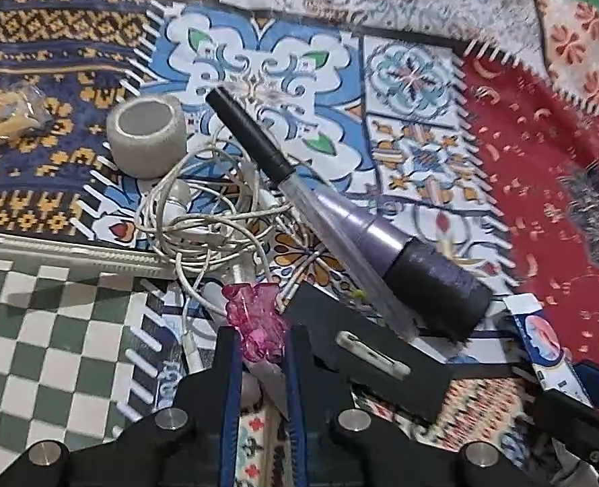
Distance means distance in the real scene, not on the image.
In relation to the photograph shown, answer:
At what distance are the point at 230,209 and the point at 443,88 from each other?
16.7 cm

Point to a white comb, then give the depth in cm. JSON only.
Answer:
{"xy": [76, 256], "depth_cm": 14.2}

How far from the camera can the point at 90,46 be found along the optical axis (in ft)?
0.679

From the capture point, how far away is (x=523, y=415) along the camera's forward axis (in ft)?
0.496

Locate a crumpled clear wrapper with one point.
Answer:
(12, 118)

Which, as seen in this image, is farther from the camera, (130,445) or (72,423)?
(72,423)

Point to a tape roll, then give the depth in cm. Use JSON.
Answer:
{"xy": [147, 133], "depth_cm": 17.4}

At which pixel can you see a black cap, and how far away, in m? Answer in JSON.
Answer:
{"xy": [256, 145], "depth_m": 0.151}

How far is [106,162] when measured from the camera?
0.185m

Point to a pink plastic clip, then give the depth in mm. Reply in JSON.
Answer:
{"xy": [254, 318], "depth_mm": 141}

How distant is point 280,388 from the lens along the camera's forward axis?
0.446 feet

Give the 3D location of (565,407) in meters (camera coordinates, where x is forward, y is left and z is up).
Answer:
(0.126, -0.104, -0.063)

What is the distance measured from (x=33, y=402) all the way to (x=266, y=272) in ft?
0.347

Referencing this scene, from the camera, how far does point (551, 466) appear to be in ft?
0.457

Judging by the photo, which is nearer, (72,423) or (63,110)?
(72,423)

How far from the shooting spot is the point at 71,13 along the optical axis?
0.208m

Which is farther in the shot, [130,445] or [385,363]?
[385,363]

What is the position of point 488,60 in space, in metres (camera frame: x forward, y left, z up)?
(0.251, -0.136, 0.127)

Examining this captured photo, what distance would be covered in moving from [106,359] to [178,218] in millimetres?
62

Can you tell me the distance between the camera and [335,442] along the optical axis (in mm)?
78

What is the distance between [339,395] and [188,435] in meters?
0.036

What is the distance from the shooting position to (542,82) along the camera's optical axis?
257 millimetres
